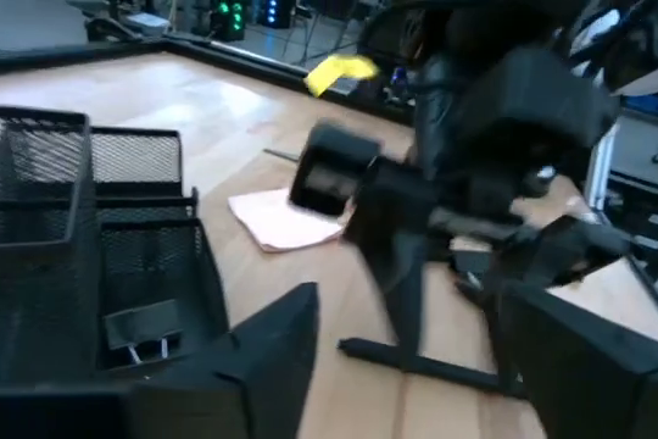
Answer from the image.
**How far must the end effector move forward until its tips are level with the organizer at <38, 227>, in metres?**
0.081 m in the pointing direction.

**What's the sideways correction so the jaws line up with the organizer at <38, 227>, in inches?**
6.8 in left or so.

